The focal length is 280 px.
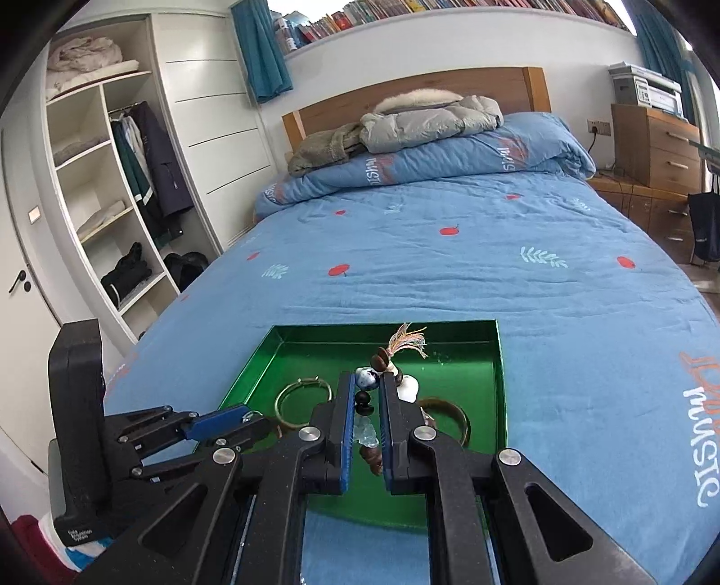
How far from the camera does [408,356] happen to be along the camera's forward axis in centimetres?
31.5

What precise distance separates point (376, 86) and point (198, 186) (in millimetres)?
1102

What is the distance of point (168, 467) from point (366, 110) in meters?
1.676

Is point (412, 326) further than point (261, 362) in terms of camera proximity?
No

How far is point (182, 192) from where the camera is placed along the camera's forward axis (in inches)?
43.52

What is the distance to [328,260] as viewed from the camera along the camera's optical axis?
59.3cm

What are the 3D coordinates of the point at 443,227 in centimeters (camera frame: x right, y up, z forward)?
(17.5, 18.2, 60.1)

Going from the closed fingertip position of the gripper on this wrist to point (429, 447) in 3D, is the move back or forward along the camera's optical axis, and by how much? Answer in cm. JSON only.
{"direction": "back", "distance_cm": 6.0}

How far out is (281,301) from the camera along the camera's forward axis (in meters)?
0.505

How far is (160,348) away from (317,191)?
925mm

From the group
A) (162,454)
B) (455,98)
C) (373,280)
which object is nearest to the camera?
(162,454)

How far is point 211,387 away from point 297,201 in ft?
3.494

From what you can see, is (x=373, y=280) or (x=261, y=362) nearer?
(x=261, y=362)

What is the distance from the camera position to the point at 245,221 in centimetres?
149.2

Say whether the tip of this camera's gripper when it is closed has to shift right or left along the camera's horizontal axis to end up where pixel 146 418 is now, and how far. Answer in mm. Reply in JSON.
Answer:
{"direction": "left", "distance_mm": 165}

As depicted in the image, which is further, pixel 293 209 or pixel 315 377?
pixel 293 209

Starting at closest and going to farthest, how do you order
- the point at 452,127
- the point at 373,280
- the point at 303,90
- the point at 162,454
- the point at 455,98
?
the point at 162,454
the point at 373,280
the point at 452,127
the point at 455,98
the point at 303,90

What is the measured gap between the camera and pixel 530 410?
21.8 cm

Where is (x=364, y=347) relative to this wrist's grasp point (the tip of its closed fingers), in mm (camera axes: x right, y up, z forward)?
(-4, -14, 217)

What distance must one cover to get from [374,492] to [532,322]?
0.879 feet

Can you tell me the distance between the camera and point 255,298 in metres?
0.550

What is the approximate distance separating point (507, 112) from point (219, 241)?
1.688m

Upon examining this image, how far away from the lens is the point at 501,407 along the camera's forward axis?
0.210 meters

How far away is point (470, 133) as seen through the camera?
2.883 ft

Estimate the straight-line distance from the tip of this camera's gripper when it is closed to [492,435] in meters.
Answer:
0.159

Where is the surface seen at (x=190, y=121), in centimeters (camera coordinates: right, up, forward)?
(-94.6, 99.9, 101.2)

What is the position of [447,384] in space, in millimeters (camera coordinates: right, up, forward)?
(84, -80, 271)
